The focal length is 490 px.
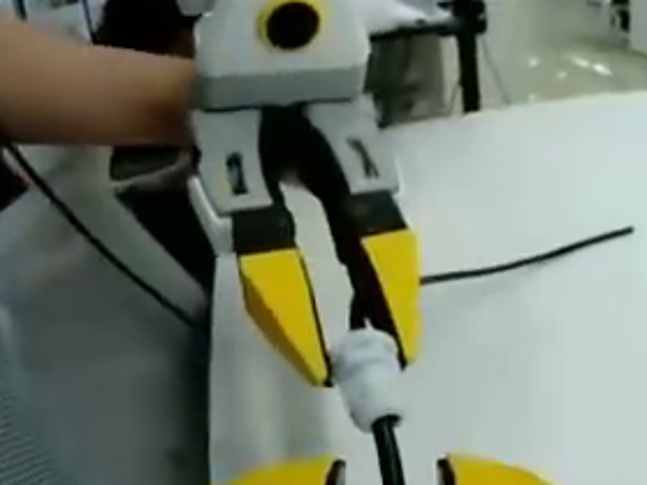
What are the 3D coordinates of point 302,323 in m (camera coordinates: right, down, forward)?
(-0.007, 0.026, 0.156)

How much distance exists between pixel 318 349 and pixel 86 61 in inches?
10.35

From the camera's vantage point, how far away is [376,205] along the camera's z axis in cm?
19.0

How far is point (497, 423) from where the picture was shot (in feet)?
0.85

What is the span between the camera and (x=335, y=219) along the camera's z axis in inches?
7.96

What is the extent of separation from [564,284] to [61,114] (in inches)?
15.21

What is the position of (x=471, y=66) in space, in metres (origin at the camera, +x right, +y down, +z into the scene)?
(0.252, -0.303, 0.778)

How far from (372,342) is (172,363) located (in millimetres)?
233

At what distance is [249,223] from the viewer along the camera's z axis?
0.18 metres

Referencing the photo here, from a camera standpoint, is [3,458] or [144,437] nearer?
[3,458]

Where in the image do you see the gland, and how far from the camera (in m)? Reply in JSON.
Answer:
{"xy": [365, 353], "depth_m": 0.145}

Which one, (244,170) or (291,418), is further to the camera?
(291,418)

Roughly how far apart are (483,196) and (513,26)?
6.144 ft

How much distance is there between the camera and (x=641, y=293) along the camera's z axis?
316 mm

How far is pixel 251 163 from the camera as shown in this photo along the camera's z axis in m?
0.20

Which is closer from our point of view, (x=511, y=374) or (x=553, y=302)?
(x=511, y=374)

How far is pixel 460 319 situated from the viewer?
0.34 metres

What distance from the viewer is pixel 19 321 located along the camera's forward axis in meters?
0.25
